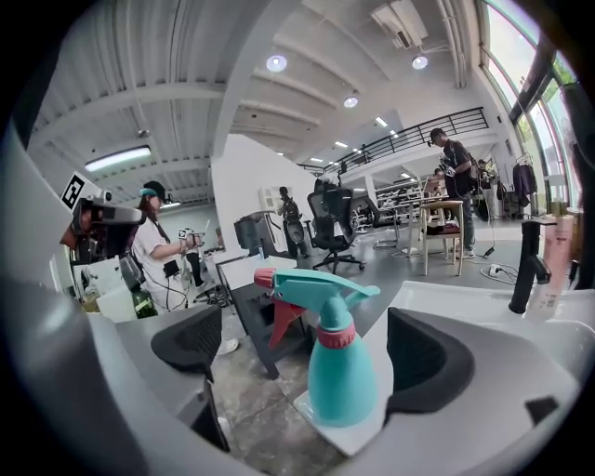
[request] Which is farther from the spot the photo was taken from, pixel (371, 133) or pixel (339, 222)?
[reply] Pixel (371, 133)
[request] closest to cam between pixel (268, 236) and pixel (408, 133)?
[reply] Pixel (268, 236)
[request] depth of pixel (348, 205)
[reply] 1.56m
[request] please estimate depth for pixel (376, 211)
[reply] 2.49m
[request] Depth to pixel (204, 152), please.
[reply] 2.42m
